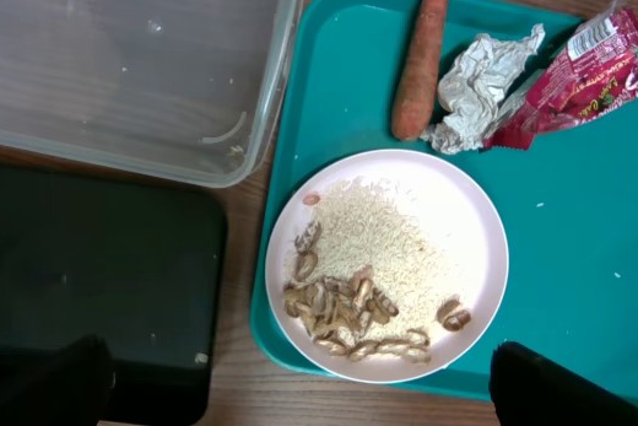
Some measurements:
Input: If the frame were rotated by one half-turn, where would the glossy red wrapper sit relative to the carrot, left or right?
A. right
B. left
Output: B.
Input: After swapping the positions of the glossy red wrapper and the carrot in an editor, which side of the carrot is the glossy red wrapper on, left or right?
A. left
B. right
Output: A.
